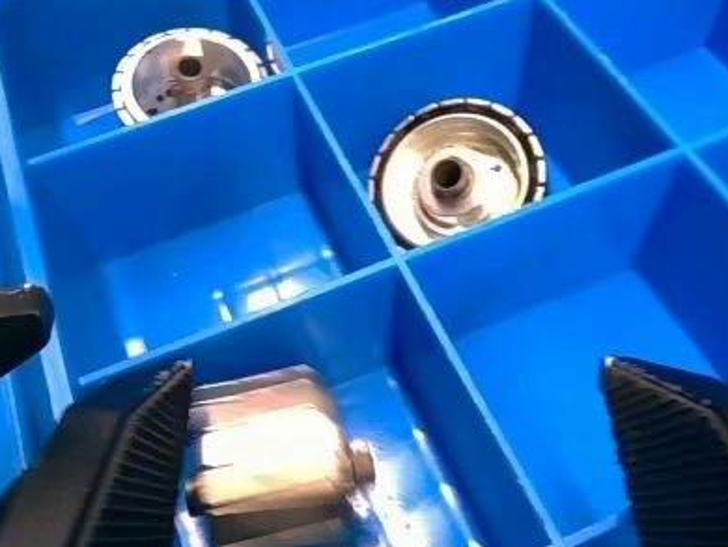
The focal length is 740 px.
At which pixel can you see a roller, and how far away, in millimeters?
(269, 476), 111 millimeters

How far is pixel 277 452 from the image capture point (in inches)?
4.43

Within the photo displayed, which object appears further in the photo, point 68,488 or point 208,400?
point 208,400

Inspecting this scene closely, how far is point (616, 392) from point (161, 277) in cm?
10.8

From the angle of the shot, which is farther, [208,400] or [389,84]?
[389,84]

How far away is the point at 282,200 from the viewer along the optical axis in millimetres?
180

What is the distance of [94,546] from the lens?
0.208ft

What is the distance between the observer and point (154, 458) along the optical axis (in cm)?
8.2

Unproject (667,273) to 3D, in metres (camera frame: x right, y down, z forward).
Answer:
(0.063, 0.000, 0.158)

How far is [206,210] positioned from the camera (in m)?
0.172

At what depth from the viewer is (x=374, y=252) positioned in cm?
14.1

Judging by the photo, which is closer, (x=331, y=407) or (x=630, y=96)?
(x=331, y=407)

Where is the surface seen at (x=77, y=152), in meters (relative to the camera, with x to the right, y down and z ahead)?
(-0.056, -0.024, 0.143)

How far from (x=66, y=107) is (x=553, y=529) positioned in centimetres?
16.1

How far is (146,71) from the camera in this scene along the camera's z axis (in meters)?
0.177

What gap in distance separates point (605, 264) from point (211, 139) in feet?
0.290

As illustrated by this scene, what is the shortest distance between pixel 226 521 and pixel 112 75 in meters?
0.130

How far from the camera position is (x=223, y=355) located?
0.124 m
